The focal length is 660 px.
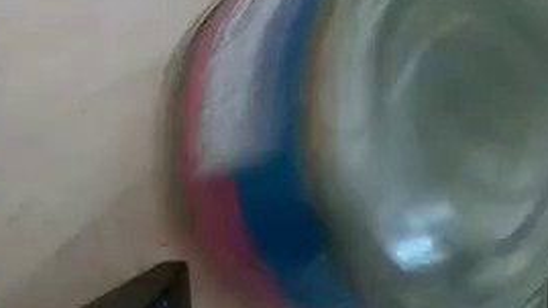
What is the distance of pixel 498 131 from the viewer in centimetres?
10.4

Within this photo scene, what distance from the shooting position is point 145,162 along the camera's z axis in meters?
0.12

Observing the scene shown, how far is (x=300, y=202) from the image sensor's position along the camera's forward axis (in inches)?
3.79

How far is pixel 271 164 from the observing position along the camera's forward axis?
98 millimetres

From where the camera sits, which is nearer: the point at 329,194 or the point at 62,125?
the point at 329,194

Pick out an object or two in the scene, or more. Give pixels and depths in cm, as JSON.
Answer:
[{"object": "tin", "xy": [412, 147], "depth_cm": 9.6}]

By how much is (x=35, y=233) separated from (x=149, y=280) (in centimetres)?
2.5

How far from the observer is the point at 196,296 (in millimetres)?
125

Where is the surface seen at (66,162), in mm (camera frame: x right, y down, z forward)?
(-35, 1, 113)

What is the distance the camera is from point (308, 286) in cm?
10.3

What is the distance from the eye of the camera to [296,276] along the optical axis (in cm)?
10.4

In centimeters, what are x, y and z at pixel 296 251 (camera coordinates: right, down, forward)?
(0.4, 1.5, 10.1)

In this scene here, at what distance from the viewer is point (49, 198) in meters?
0.11

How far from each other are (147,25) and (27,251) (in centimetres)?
4.6

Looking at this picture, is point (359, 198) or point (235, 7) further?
point (235, 7)

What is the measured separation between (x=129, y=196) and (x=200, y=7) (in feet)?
0.13
